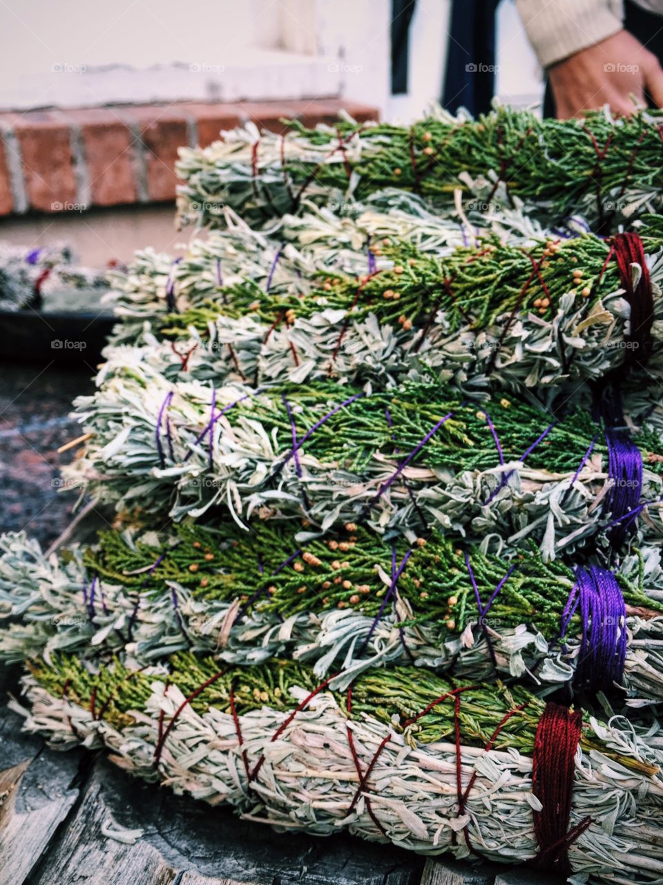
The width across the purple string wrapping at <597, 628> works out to 2.0 centimeters.
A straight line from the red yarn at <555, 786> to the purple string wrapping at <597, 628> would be 5.0 centimeters long.
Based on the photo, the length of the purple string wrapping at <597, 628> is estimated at 3.9 centimeters.
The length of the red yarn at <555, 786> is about 5.1 centimeters.
